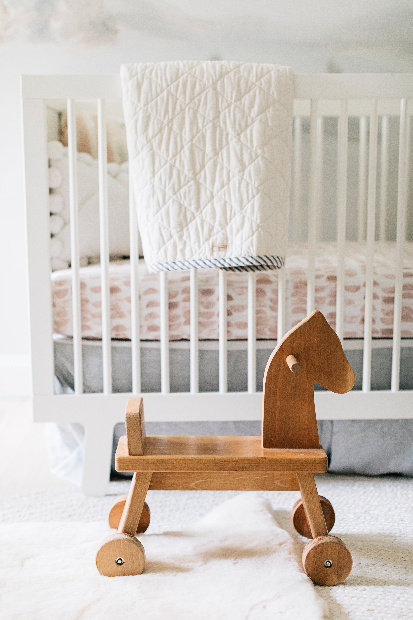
the white pillow in crib at (87, 206) vs the horse head cutout at (300, 381) farther - the white pillow in crib
closest between the wooden ride-on horse toy at (244, 456) and pixel (306, 62) - the wooden ride-on horse toy at (244, 456)
front-most of pixel (35, 143), pixel (180, 464) - pixel (180, 464)
